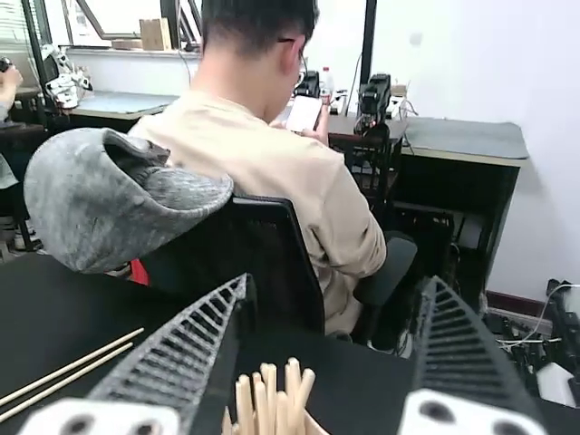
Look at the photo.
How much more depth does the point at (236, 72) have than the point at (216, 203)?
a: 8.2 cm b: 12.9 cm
b
